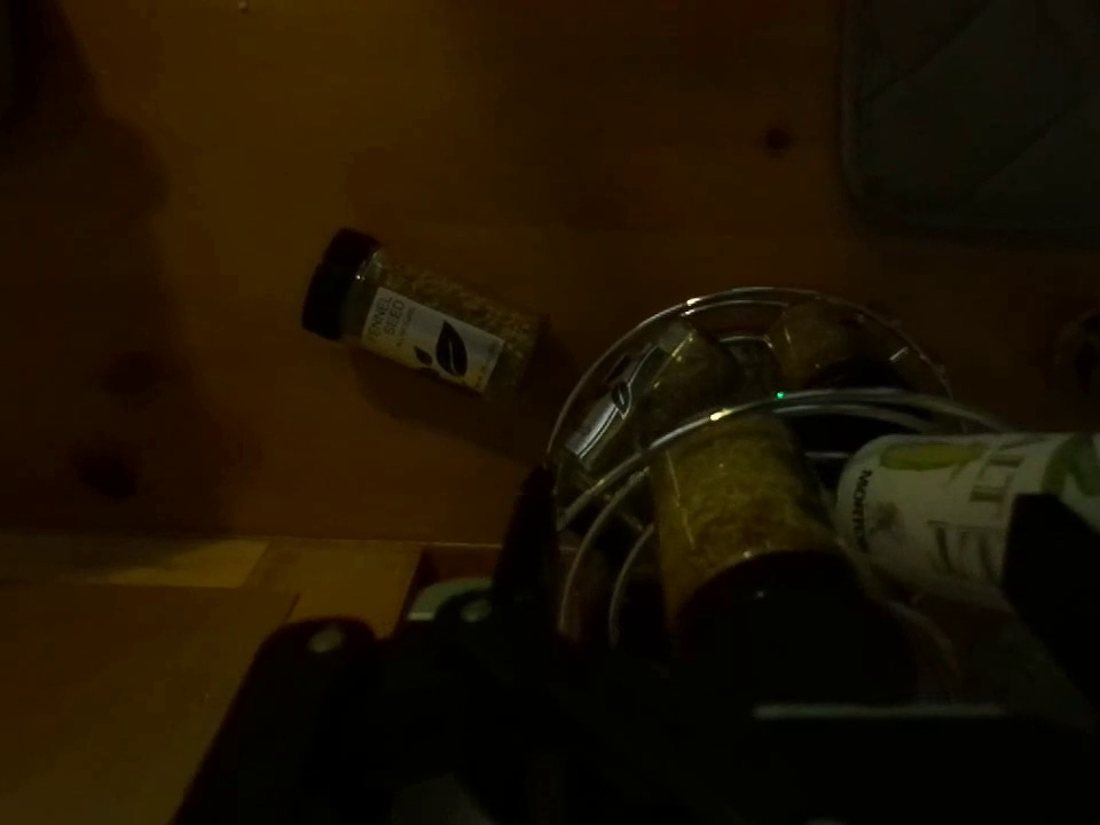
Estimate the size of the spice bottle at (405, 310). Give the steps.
Real size: about 8.7 cm
Opposite edges: (314, 274), (528, 360)
Size in the image = sqrt((528 - 314)^2 + (360 - 274)^2) = 231 px
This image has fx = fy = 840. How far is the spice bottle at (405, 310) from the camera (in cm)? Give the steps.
Distance from the camera = focal length * real size / size in the image = 840 * 8.7 / 231 = 31.6 cm
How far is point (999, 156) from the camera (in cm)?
34.1
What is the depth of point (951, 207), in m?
0.349
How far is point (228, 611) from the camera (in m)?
0.357
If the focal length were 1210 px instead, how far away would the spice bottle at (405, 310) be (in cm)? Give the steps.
Distance from the camera = focal length * real size / size in the image = 1210 * 8.7 / 231 = 45.6 cm
